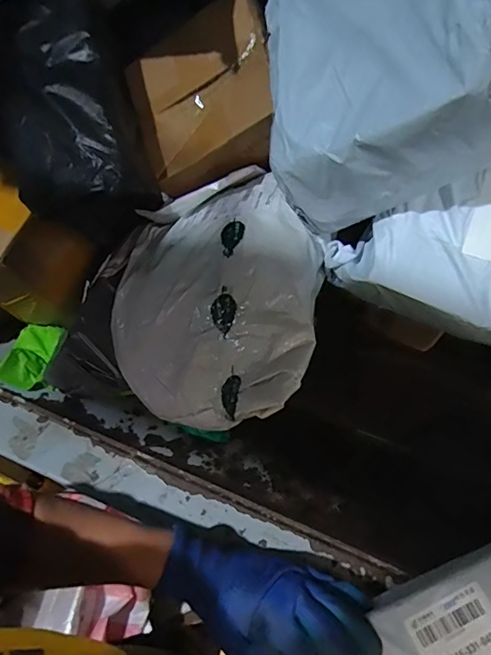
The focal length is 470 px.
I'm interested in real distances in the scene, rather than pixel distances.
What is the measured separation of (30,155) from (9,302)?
0.626ft

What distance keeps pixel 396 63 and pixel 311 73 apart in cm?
8.5

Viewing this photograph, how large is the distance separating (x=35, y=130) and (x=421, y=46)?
403 millimetres

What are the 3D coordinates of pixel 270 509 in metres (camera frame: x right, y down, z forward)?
(0.028, 0.210, 0.536)

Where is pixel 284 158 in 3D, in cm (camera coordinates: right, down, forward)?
(3.7, -16.3, 44.9)

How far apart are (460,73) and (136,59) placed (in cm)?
40.1

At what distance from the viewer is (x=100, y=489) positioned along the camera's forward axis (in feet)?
1.784

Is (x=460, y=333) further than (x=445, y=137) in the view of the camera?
Yes

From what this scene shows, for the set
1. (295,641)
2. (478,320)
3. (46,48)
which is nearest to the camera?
(295,641)

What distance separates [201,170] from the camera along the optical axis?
563 millimetres

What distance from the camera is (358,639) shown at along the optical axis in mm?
374

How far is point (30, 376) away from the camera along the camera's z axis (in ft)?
2.042

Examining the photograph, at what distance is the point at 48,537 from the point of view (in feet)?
1.256

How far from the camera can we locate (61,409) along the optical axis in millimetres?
593

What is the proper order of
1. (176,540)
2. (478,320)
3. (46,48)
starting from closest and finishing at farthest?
(176,540)
(478,320)
(46,48)

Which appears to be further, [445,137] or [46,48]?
[46,48]

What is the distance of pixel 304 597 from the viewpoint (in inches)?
15.10

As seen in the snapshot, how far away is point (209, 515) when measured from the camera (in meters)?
0.525

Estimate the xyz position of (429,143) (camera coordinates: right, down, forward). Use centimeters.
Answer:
(15.4, -15.5, 39.2)

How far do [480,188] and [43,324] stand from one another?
60.0 centimetres

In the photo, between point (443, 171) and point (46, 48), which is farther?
point (46, 48)

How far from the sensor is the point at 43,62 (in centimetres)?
51.1

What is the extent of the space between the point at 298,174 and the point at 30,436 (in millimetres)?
437
